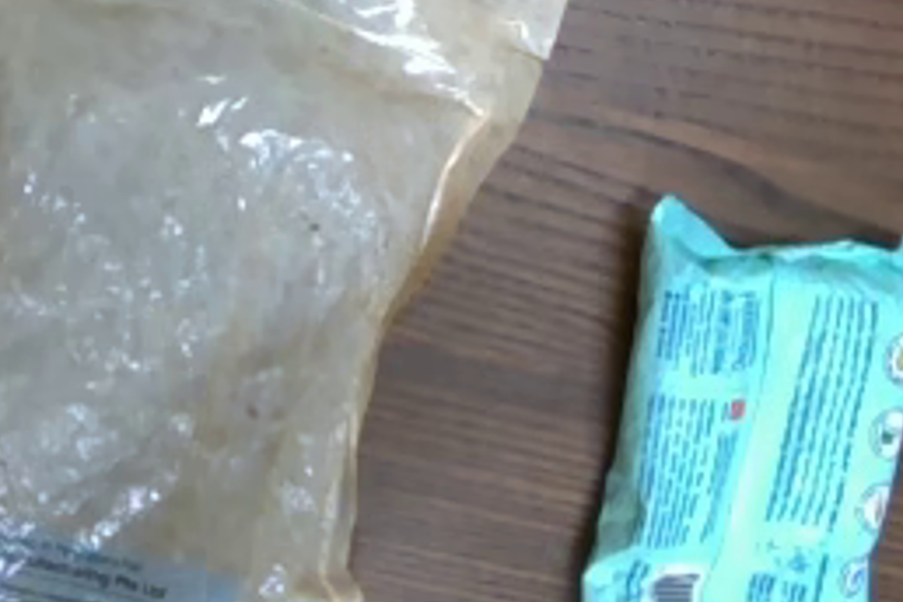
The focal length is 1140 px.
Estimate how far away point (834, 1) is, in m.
0.30
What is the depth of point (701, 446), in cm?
28.0
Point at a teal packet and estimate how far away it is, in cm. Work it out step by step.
Pixel: (785, 330)
Endpoints: (620, 437), (892, 488)
Size in pixels = sqrt((892 - 620)^2 + (488 - 437)^2) = 277 px
Actual size ≈ 7.0 cm
Distance = focal length * actual size / size in pixels = 1140 * 7.0 / 277 = 28.8 cm
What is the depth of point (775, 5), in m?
0.30
